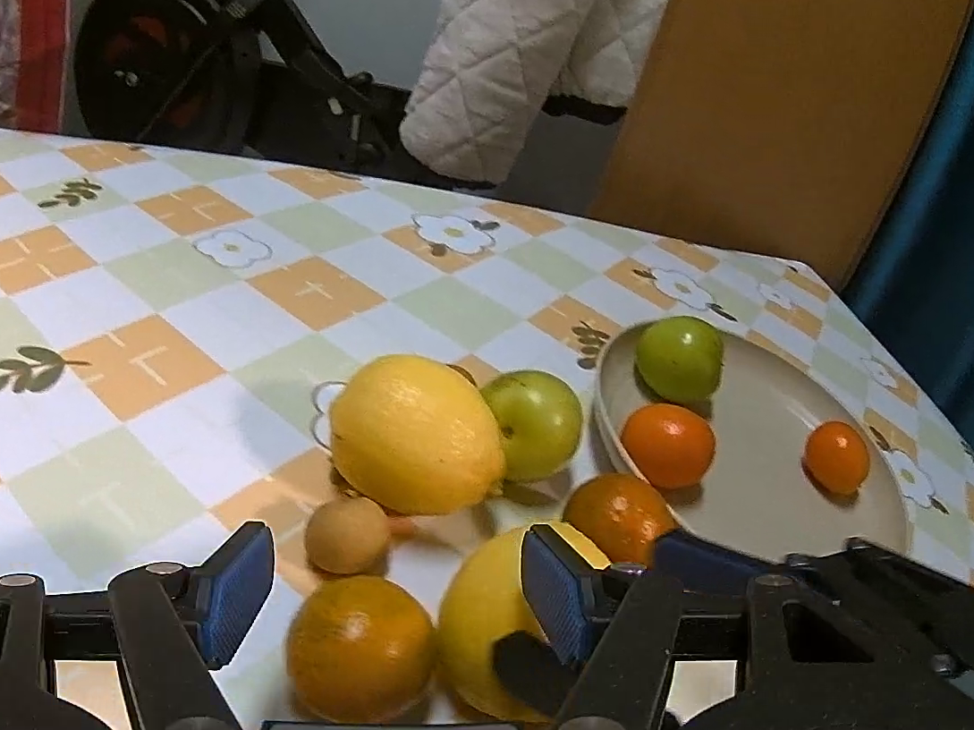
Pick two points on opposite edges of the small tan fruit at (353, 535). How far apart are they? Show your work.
True size ~ 2.8 cm
Edges: (304, 535), (390, 535)
Size in pixels = 390 - 304 = 86 px
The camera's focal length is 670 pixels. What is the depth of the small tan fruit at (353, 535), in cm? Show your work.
Depth = focal length * true size / size in pixels = 670 * 2.8 / 86 = 21.8 cm
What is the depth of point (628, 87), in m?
0.780
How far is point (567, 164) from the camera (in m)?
1.134
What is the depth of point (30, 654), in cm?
7.2
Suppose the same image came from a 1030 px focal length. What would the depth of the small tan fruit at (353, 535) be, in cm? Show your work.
Depth = focal length * true size / size in pixels = 1030 * 2.8 / 86 = 33.5 cm
